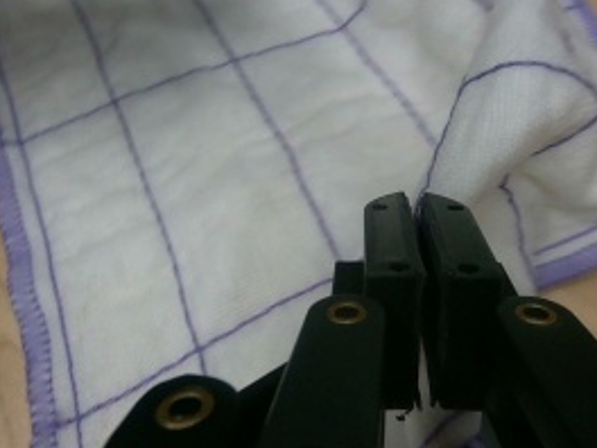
Taking 30 centimeters as the threshold, is the cloth @ (166, 148) beyond it from the camera?
[A] No
[B] Yes
A

What's the camera's distance to point (68, 152)?
[A] 28.7 centimeters
[B] 17.9 centimeters
[C] 74.0 centimeters
[D] 46.1 centimeters
B

How far away from the viewer does point (365, 91) sit?
[A] 11.4 centimeters
[B] 27.7 centimeters
[C] 17.8 centimeters
C

Now determine: point (487, 152) or point (172, 118), which is farther from the camera?
[A] point (487, 152)
[B] point (172, 118)
B

Which has more distance from the camera: point (59, 125) or point (191, 245)?
[A] point (191, 245)
[B] point (59, 125)
B

How far does point (105, 211) lie from the point of view of this shot?
[A] 10.2 centimeters
[B] 16.4 centimeters
B

